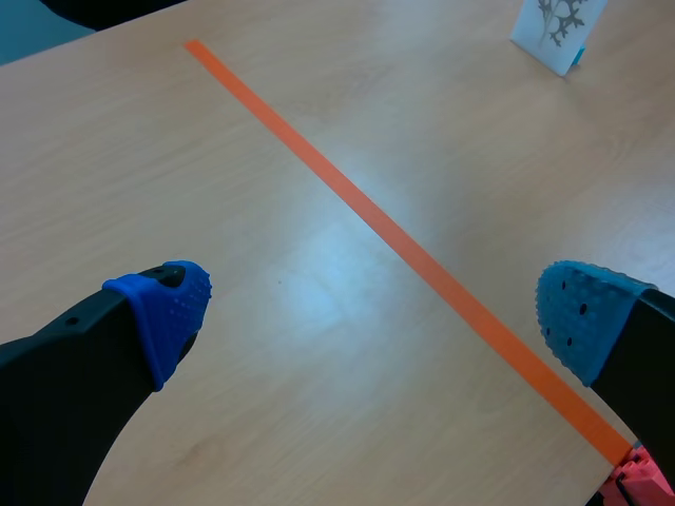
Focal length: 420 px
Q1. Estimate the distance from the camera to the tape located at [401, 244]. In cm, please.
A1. 34.1 cm.

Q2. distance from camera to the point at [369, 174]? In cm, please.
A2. 37.8 cm.

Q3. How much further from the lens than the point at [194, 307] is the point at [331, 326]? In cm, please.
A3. 20.2 cm.

